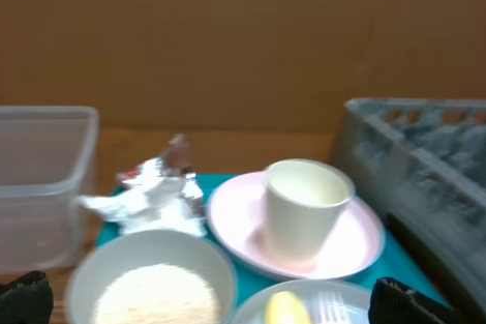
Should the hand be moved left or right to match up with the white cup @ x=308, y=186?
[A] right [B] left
A
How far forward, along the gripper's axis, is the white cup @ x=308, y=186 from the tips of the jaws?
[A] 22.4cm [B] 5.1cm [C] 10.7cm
A
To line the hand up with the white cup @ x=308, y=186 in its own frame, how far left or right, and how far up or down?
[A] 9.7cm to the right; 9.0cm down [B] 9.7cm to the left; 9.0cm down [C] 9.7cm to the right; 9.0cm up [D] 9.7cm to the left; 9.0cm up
A
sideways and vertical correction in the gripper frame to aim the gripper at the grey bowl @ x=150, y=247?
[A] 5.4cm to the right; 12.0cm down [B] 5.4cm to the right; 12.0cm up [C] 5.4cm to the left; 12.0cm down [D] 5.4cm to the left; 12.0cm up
C
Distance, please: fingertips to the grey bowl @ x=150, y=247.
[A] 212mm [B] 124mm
A
